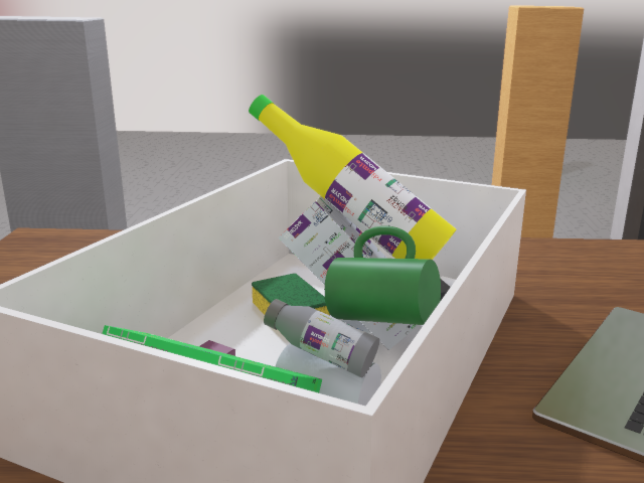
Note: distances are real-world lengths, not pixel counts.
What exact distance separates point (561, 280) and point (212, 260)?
0.56 m

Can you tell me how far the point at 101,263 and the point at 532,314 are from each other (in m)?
0.60

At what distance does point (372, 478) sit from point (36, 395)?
32.5 centimetres

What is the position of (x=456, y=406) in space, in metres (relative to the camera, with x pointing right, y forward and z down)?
(0.148, 0.718, 0.181)

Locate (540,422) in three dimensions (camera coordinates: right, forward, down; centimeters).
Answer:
(23.8, 70.6, 19.6)

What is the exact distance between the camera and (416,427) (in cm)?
56.3

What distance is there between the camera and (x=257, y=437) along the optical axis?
499 mm

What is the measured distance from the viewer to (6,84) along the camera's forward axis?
2.01m

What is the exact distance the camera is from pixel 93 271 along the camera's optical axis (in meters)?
0.74

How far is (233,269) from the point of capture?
3.296ft

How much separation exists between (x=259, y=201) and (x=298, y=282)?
0.516 feet

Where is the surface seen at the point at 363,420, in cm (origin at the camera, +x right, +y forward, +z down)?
(2.9, 44.9, 12.2)

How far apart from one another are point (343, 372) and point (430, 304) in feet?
0.38

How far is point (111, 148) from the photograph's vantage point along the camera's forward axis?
7.122 ft

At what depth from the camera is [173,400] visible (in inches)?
20.74

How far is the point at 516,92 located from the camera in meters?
2.06

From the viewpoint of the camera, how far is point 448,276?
1.04 meters
